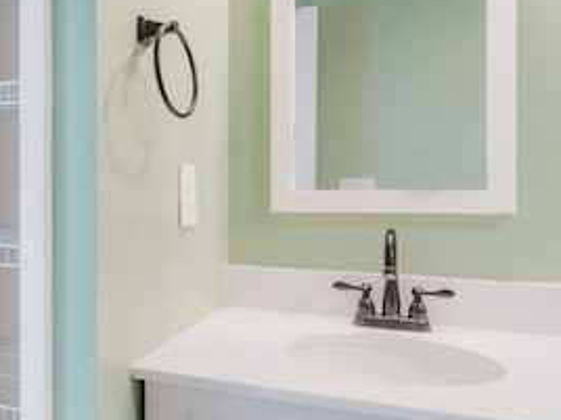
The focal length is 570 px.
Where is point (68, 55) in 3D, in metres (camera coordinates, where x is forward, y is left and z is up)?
(0.97, 0.39, 0.28)

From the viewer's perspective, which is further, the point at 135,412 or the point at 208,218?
the point at 208,218

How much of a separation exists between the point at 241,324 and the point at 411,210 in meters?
0.52

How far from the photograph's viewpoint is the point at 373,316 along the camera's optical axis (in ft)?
4.86

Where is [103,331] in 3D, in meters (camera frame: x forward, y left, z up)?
(1.01, 0.33, -0.22)

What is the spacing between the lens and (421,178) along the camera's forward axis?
153 centimetres

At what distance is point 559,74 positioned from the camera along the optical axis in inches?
57.7

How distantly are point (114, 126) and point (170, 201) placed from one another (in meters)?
0.29

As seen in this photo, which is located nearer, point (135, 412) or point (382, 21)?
point (135, 412)

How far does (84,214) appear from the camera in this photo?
0.97 m

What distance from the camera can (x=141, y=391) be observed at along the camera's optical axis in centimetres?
115

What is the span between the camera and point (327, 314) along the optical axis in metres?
1.58

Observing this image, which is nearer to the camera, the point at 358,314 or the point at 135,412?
the point at 135,412

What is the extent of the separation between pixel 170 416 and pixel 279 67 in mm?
952

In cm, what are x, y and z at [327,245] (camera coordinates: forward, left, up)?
(159, -11, -9)

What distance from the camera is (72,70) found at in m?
0.97

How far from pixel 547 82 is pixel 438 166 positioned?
30cm

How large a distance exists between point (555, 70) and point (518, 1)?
19 centimetres

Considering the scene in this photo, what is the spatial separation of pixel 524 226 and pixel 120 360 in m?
1.01

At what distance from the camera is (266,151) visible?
163 centimetres

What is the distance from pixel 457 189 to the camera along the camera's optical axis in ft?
4.98
